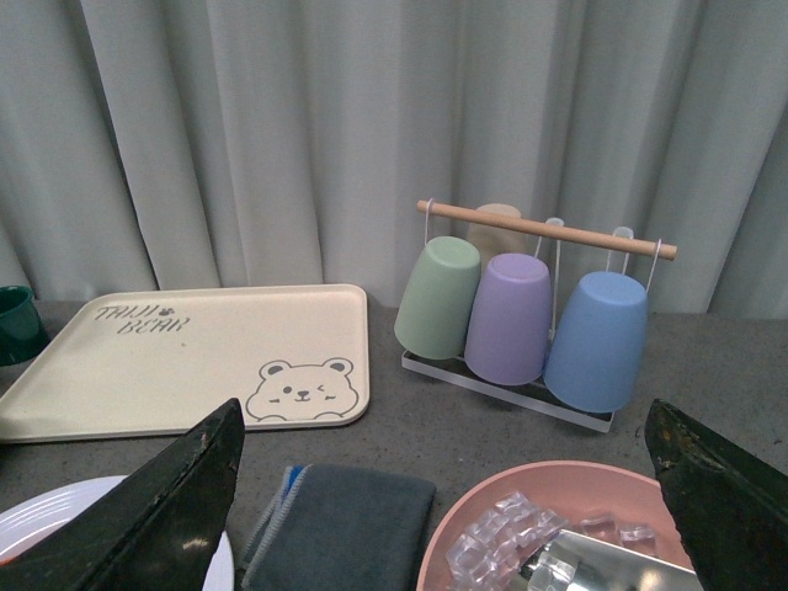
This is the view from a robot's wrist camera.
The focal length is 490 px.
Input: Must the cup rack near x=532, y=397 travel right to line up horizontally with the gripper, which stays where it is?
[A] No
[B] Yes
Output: [A]
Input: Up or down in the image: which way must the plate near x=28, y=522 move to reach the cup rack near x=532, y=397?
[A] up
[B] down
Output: [A]
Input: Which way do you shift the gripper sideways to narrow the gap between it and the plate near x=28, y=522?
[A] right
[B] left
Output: [B]
